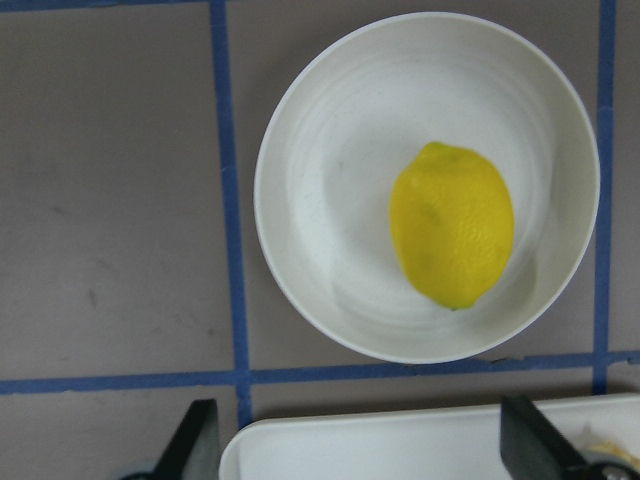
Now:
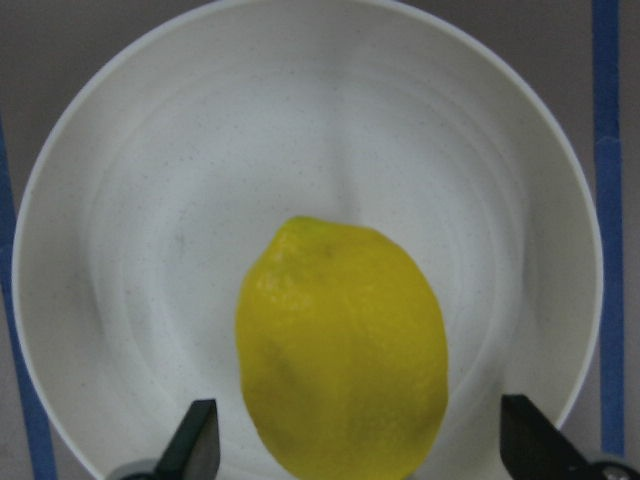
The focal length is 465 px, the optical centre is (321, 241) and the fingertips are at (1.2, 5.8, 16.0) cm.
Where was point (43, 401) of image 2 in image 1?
[269, 257]
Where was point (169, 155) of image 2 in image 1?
[338, 110]
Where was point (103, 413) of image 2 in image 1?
[291, 270]
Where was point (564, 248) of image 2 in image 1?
[577, 173]
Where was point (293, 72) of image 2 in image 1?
[417, 60]
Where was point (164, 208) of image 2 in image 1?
[332, 143]
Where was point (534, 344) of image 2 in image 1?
[555, 234]
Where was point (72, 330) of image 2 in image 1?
[276, 217]
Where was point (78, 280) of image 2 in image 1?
[279, 186]
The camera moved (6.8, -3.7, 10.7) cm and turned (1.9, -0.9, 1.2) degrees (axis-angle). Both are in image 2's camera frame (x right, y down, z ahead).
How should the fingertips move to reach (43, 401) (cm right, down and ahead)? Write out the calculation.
In image 1: (269, 257)
Lens distortion: small
With the camera's turn undone = (269, 257) rotated by (-1.9, 0.9, -1.2) degrees = (277, 273)
Parallax in x = 277 - 43 = 234 px
Pixels from centre = 277 - 321 = -44 px
Depth = (focal length * move right - pixels from centre * move ahead) / parallax = (465 * 6.8 - (-44) * 10.7) / 234 = (3162 - (-470.8)) / 234 = 3632.8 / 234 = 15.5 cm
Right of the camera = (x - centre x) * depth / focal length = (43 - 321) * 15.5 / 465 = -9.3 cm
Down from the camera = (y - centre y) * depth / focal length = (401 - 241) * 15.5 / 465 = 5.3 cm
From the fingertips = (right, down, depth) - fingertips = (-9.3, 5.3, 15.5) - (1.2, 5.8, 16.0) = (-10.5, -0.5, -0.5) cm
Between the fingers? no
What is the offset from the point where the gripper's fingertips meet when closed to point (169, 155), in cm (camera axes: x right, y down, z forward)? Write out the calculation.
In image 1: (338, 110)
Lens distortion: small
With the camera's turn undone = (338, 110) rotated by (-1.9, 0.9, -1.2) degrees = (343, 126)
Parallax in x = 343 - 169 = 174 px
Pixels from centre = 343 - 321 = 22 px
Depth = (focal length * move right - pixels from centre * move ahead) / parallax = (465 * 6.8 - 22 * 10.7) / 174 = (3162 - 235.4) / 174 = 2926.6 / 174 = 16.8 cm
Right of the camera = (x - centre x) * depth / focal length = (169 - 321) * 16.8 / 465 = -5.5 cm
Down from the camera = (y - centre y) * depth / focal length = (155 - 241) * 16.8 / 465 = -3.1 cm
From the fingertips = (right, down, depth) - fingertips = (-5.5, -3.1, 16.8) - (1.2, 5.8, 16.0) = (-6.7, -8.9, 0.8) cm
Between the fingers? no
